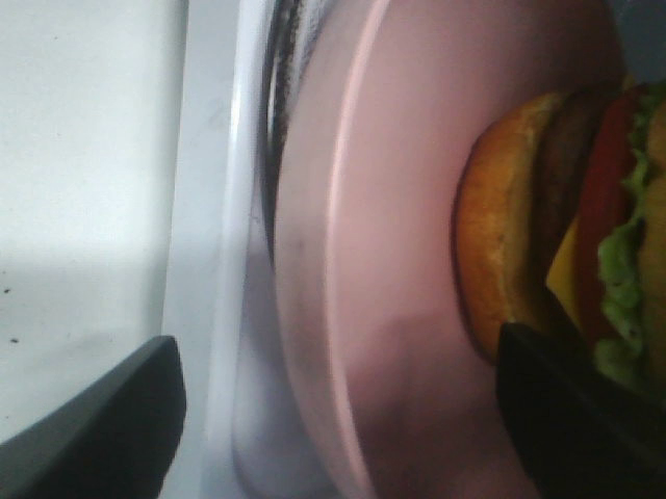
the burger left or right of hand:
Right
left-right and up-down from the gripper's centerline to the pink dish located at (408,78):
Right by 2.4cm, up by 5.9cm
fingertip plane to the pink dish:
6.2cm
